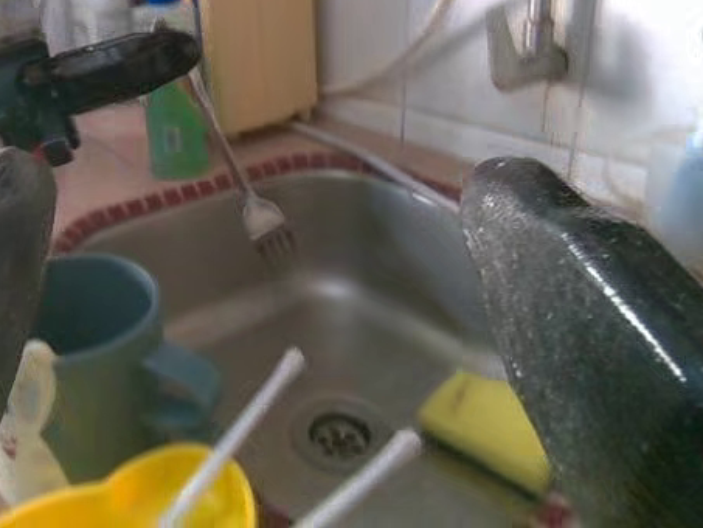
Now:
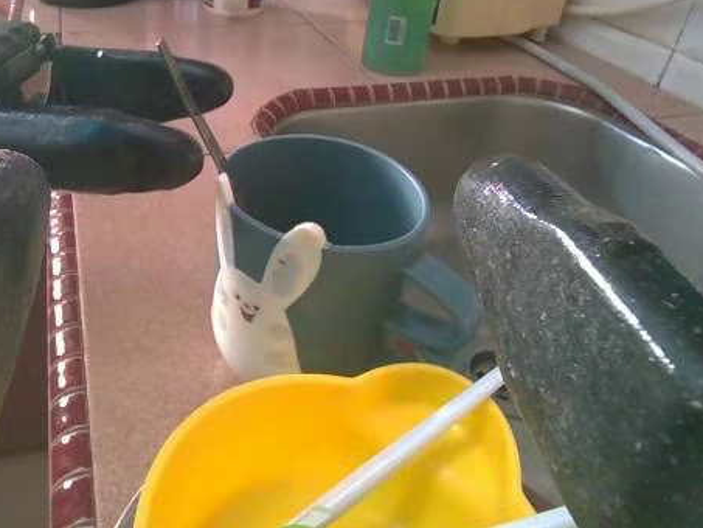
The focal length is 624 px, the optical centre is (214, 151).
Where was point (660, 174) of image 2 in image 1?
[417, 213]
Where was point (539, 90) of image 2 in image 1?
[311, 164]
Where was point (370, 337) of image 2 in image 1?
[137, 437]
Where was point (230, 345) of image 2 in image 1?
[8, 490]
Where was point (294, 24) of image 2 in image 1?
[87, 149]
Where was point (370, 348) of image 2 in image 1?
[139, 445]
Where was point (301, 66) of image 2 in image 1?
[95, 188]
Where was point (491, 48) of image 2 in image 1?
[266, 136]
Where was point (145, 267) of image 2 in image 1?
out of view
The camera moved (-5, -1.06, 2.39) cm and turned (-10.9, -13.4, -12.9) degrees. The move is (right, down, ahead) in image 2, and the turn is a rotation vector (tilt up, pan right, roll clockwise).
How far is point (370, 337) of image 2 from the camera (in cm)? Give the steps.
In image 1: (137, 437)
Lens distortion: small
Without the rotation = (137, 437) rotated by (10.9, 13.4, 12.9) degrees = (238, 295)
Parallax in x = 238 - 370 = -132 px
Pixels from centre = 238 - 214 = 24 px
Depth = (focal length * move right - pixels from centre * move ahead) / parallax = (624 * (-5) - 24 * 2.39) / (-132) = (-3120 - 57.36) / (-132) = -3177.36 / (-132) = 24.1 cm
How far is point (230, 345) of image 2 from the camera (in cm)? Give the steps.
In image 1: (8, 490)
Lens distortion: small
Without the rotation = (8, 490) rotated by (10.9, 13.4, 12.9) degrees = (120, 305)
Parallax in x = 120 - 230 = -110 px
Pixels from centre = 120 - 214 = -94 px
Depth = (focal length * move right - pixels from centre * move ahead) / parallax = (624 * (-5) - (-94) * 2.39) / (-110) = (-3120 - (-224.66)) / (-110) = -2895.34 / (-110) = 26.3 cm
